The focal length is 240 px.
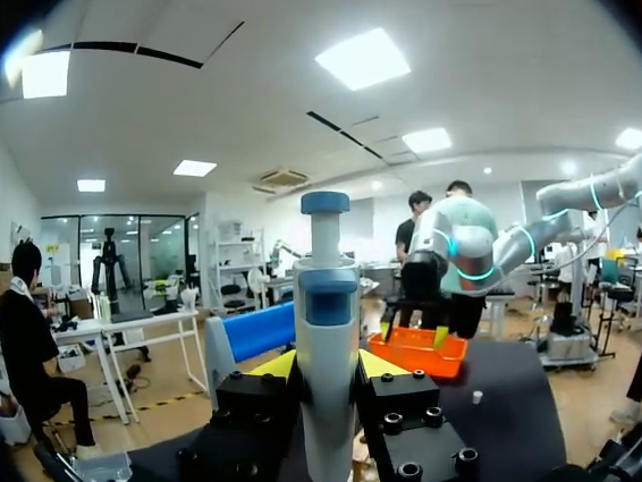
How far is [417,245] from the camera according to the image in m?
0.50

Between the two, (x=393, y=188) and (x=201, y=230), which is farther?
(x=393, y=188)

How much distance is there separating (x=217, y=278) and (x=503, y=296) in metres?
4.44

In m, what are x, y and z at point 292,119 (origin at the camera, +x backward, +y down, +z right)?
(-2.480, -1.386, -0.329)

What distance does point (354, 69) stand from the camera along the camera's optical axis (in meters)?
1.61

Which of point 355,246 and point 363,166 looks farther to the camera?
point 355,246

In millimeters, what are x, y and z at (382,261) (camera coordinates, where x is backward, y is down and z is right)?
(-5842, 497, 1536)

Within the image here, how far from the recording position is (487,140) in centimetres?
268.8

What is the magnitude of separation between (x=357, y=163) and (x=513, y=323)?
3.60 metres

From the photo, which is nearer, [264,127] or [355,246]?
[264,127]

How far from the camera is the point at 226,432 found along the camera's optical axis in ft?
0.18

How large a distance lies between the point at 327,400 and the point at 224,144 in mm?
3331

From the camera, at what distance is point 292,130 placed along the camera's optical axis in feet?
9.00

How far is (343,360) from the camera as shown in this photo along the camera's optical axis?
0.279 feet

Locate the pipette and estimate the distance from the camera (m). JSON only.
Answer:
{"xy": [326, 340], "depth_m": 0.084}

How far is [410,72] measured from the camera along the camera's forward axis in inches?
64.18

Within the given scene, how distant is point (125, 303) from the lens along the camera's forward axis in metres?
3.89

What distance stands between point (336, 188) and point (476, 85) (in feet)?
11.80
